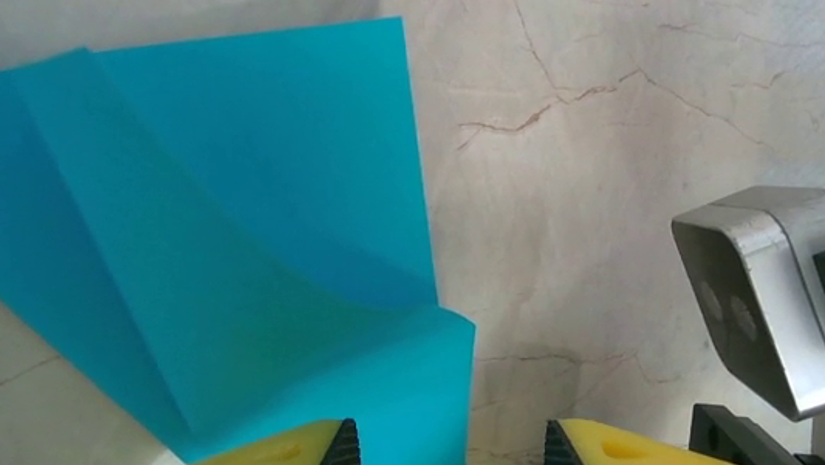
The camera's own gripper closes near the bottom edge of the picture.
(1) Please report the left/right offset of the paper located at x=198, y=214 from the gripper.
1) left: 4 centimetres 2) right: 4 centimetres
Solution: 1
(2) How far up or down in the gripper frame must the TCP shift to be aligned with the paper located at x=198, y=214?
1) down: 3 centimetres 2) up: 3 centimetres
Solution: 2
